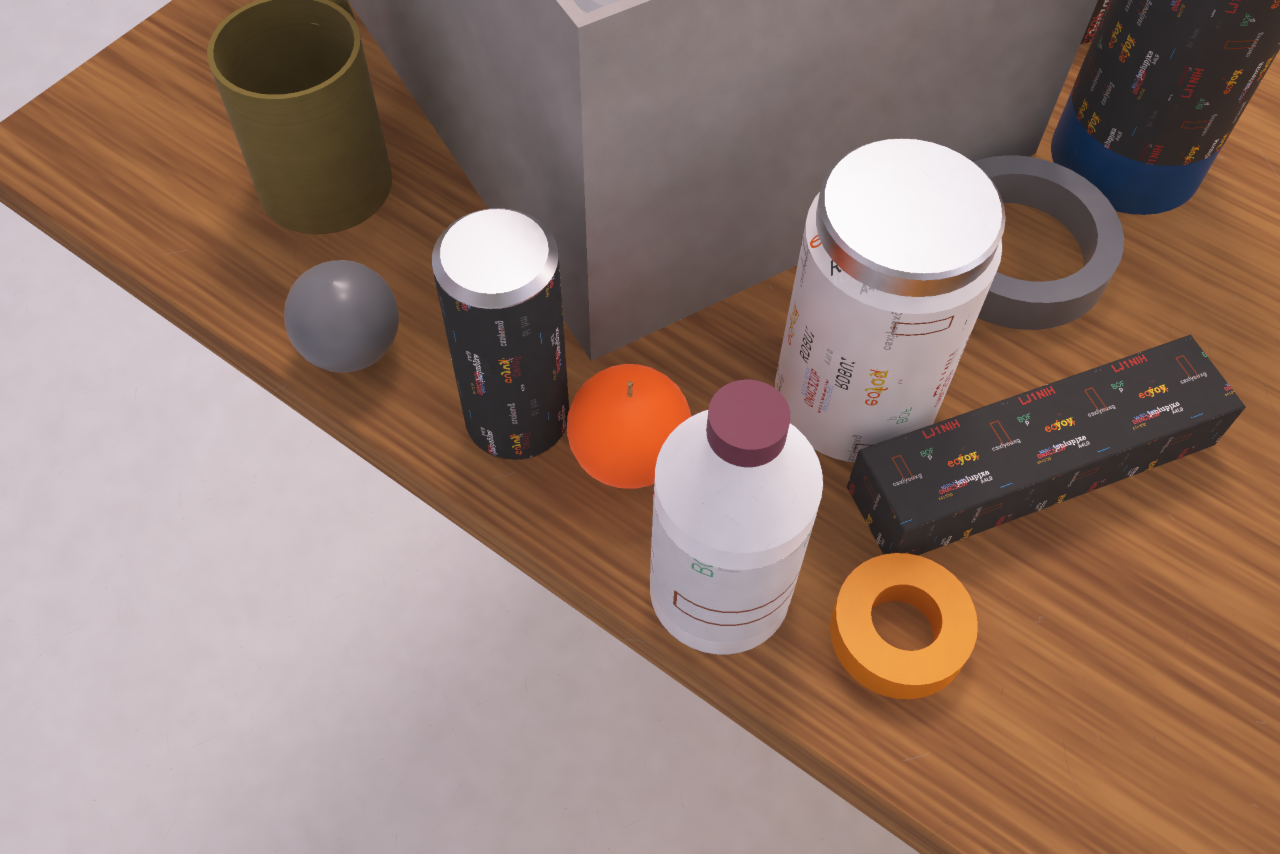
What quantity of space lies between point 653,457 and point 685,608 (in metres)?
0.076

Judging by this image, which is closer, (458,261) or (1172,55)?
(458,261)

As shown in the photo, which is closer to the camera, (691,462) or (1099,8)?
(691,462)

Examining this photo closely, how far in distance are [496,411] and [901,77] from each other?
25.2cm

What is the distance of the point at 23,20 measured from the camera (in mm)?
2076

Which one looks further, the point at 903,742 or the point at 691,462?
the point at 903,742

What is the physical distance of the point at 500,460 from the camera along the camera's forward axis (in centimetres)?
61.3

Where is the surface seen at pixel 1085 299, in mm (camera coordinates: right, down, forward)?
(235, -67, 646)

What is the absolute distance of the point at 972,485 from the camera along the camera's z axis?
565 millimetres

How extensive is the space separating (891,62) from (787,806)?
3.394 feet

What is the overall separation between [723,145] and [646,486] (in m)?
0.168

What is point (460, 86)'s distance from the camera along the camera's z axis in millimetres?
637

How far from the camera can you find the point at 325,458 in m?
1.643

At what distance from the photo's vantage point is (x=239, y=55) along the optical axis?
646 mm

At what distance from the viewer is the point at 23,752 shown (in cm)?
143.4

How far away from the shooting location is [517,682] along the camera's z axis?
1485mm

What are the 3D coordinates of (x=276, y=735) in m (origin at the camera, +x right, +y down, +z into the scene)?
(-0.429, 0.364, 1.448)
